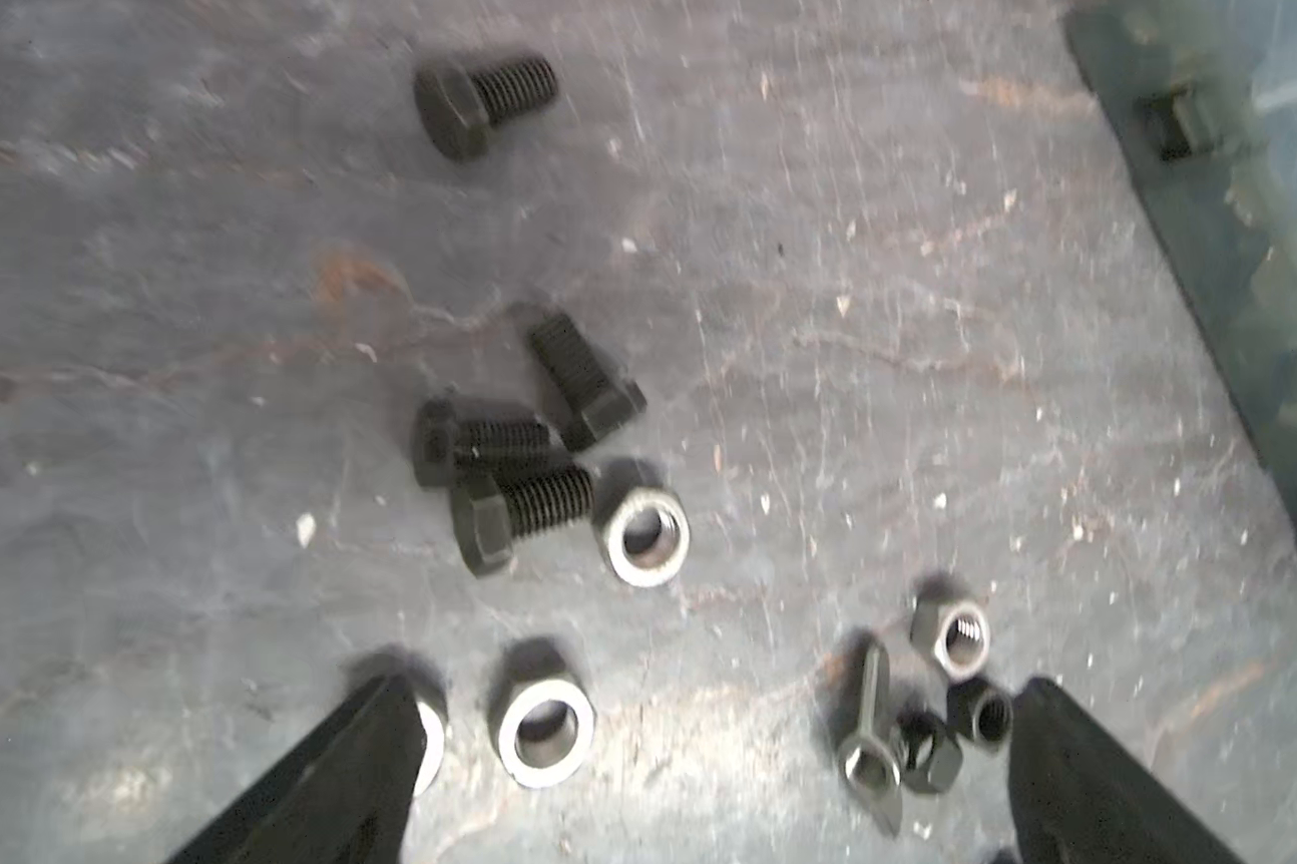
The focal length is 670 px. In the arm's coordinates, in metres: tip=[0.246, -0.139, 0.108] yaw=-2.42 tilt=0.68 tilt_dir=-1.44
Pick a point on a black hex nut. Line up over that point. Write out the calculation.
Black hex nut: pixel (930, 751)
Spot straight below the gripper: (550, 563)
Gap right in the image ≈ 0.117 m
Gap up in the image ≈ -0.061 m
Image right, in the arm's axes = (cos(yaw), sin(yaw)) = (cos(-2.42), sin(-2.42)) = (-0.751, -0.661)
Image up, in the arm's axes = (-sin(yaw), cos(yaw)) = (0.661, -0.751)
Move = gap right · image right + gap up · image up = 0.117 · (-0.751, -0.661) + (-0.061) · (0.661, -0.751) = (-0.128, -0.032) m
Goal = tip + move = (0.246, -0.139) + (-0.128, -0.032) = (0.118, -0.171) m
Length of the move = √((-0.128)² + (-0.032)²) = 0.132 m
Lined up to begin with (within 0.02 m)? 0.132 ≥ 0.02, so no
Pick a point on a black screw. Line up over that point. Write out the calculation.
Black screw: pixel (469, 99)
Spot straight below the gripper: (550, 563)
Gap right in the image ≈ -0.027 m
Gap up in the image ≈ 0.110 m
Image right, in the arm's axes = (cos(yaw), sin(yaw)) = (cos(-2.42), sin(-2.42)) = (-0.751, -0.661)
Image up, in the arm's axes = (-sin(yaw), cos(yaw)) = (0.661, -0.751)
Move = gap right · image right + gap up · image up = -0.027 · (-0.751, -0.661) + 0.110 · (0.661, -0.751) = (0.093, -0.065) m
Goal = tip + move = (0.246, -0.139) + (0.093, -0.065) = (0.339, -0.204) m
Length of the move = √(0.093² + (-0.065)²) = 0.113 m
Lined up to begin with (within 0.02 m)? 0.113 ≥ 0.02, so no
